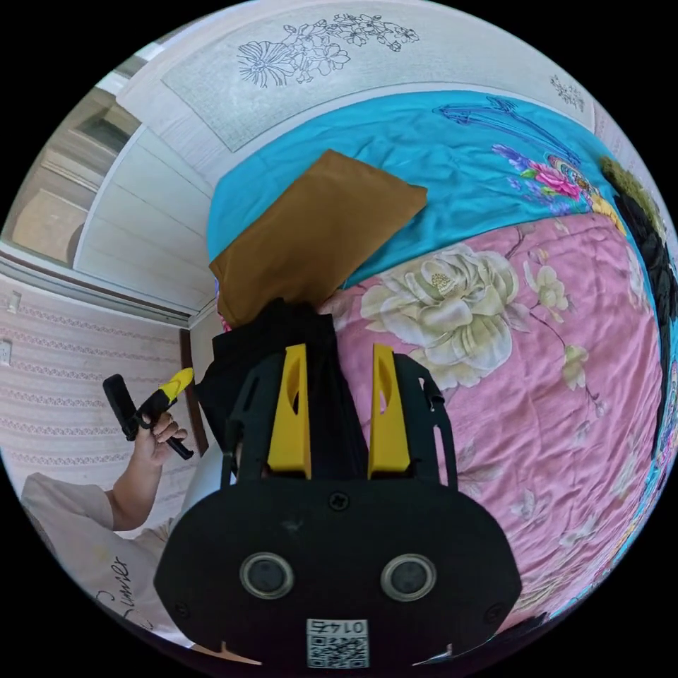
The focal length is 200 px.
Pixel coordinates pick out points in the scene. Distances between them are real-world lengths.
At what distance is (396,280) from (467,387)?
0.140m

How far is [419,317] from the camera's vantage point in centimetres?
20.0

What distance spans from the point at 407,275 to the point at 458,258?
2.82 inches

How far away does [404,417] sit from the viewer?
7.3 centimetres

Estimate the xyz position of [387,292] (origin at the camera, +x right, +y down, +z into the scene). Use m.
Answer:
(0.058, -0.058, 0.215)

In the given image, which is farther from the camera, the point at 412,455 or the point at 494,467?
the point at 494,467

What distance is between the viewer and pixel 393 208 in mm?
217

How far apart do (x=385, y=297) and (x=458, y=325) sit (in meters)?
0.087

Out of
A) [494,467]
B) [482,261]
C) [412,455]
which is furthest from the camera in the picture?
[482,261]

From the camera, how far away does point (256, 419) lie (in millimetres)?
71

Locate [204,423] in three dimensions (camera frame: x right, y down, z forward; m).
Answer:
(-0.934, 0.564, 1.160)

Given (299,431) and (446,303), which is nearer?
(299,431)

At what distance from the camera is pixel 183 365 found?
44.75 inches

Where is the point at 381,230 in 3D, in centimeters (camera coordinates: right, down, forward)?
(5.8, -14.2, 22.3)

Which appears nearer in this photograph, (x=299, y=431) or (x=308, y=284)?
(x=299, y=431)

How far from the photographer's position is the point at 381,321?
209 mm

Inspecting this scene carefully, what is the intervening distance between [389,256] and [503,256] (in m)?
0.151

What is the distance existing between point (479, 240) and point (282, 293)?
10.54 inches

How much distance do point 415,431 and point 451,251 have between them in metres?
0.232

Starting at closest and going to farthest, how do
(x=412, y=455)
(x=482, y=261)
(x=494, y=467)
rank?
1. (x=412, y=455)
2. (x=494, y=467)
3. (x=482, y=261)

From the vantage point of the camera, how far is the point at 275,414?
75mm

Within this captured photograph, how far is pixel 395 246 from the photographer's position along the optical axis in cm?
22.9

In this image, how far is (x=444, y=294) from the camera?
0.654 feet
